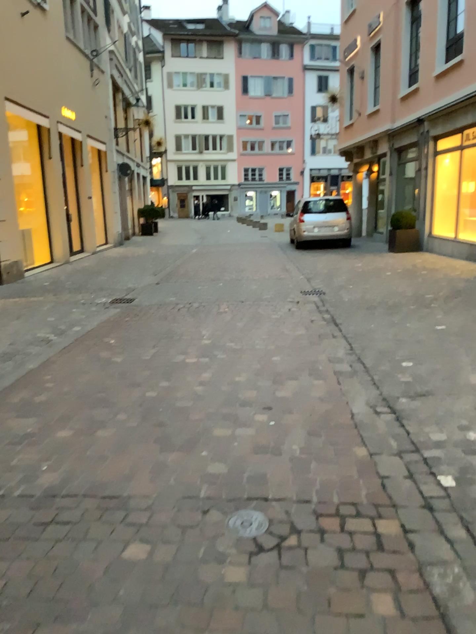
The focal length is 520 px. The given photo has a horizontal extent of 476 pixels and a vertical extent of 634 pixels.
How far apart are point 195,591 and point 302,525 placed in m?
0.56

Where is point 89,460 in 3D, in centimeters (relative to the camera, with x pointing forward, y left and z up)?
(272, 77, -79)

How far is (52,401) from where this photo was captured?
3629 mm

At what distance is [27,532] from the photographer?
214 cm

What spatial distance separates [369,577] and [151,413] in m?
1.83

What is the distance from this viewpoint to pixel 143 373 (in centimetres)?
411

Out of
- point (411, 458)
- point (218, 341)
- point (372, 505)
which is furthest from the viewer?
point (218, 341)

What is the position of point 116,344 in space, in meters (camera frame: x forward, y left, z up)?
(4.95, 1.14, -0.32)

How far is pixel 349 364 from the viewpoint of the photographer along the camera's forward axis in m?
4.23

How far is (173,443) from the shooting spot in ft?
9.53

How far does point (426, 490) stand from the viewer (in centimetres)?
241

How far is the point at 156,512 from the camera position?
224cm

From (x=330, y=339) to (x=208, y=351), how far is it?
1163mm

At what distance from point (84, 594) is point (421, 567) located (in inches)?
46.9

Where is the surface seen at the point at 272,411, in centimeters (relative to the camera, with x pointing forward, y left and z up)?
(334, -23, -65)

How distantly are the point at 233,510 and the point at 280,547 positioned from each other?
309mm

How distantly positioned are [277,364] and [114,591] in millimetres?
2649

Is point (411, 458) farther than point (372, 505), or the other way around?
point (411, 458)

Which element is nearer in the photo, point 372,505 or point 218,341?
point 372,505

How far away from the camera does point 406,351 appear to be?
14.5 ft

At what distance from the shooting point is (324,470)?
2.58 m

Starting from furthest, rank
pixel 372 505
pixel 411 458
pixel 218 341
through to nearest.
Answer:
pixel 218 341 > pixel 411 458 > pixel 372 505
